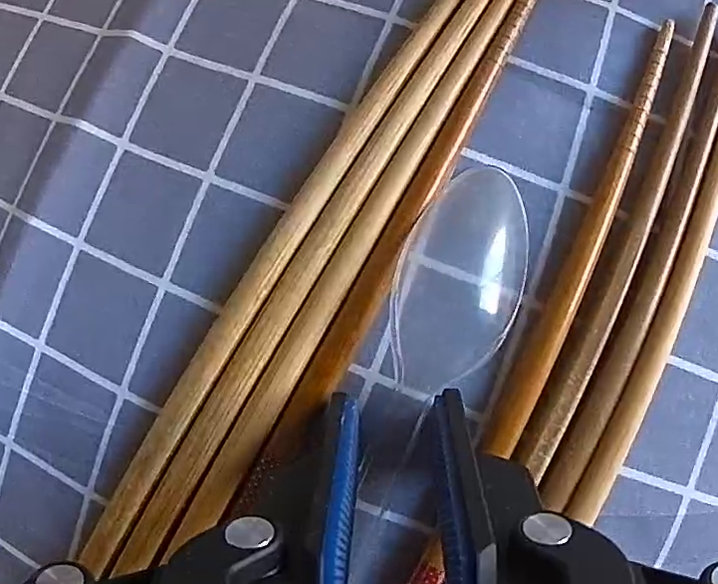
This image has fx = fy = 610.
| range to the spot at pixel (40, 168) (cm) | 14.7 |
| depth at the spot at pixel (131, 413) (cm) | 13.7 |
| the spot at pixel (551, 168) distance to camera (cm) | 13.5 |
| the spot at pixel (140, 363) distance from lens (cm) | 13.8 |
| camera depth of the spot at pixel (588, 33) (cm) | 13.9 |
| the spot at pixel (551, 168) to the spot at pixel (588, 33) straight line (cm) | 4.0 |
| distance camera to the spot at pixel (39, 462) (cm) | 13.7 |
| the spot at pixel (425, 561) range from camera (cm) | 12.4 |
